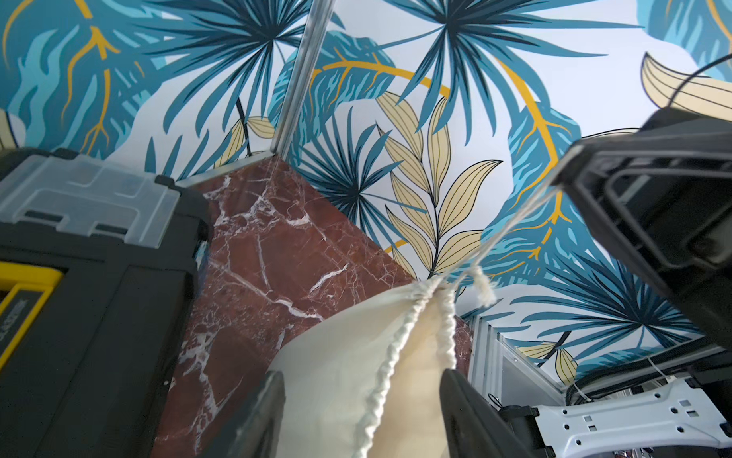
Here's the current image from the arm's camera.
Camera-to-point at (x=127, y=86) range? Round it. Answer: 38 centimetres.
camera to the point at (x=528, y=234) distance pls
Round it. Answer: 61 centimetres.
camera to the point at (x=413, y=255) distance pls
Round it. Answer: 77 centimetres.
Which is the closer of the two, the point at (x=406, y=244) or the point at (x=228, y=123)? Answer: The point at (x=228, y=123).
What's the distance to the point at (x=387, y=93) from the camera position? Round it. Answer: 62 centimetres.
